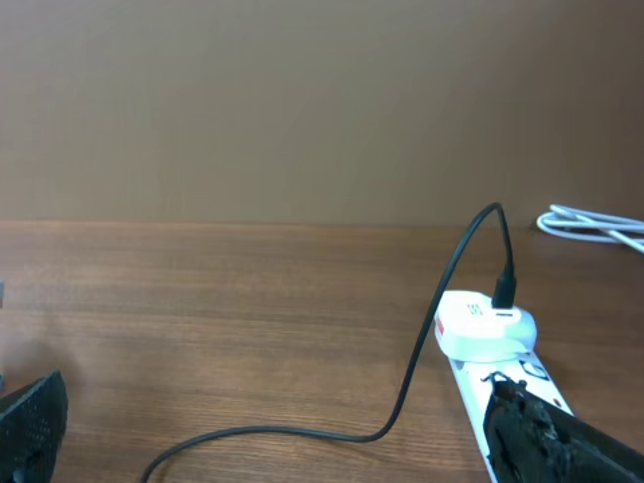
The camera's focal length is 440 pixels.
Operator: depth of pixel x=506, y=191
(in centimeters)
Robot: Roughly 63.2cm.
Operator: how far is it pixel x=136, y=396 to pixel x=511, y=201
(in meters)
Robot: Roughly 0.545m.
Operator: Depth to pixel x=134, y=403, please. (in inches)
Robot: Roughly 12.7in.
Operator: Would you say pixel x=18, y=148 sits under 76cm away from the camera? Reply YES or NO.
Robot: YES.
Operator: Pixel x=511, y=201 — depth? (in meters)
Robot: Roughly 0.640m.
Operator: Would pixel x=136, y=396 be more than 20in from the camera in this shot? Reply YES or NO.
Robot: NO.
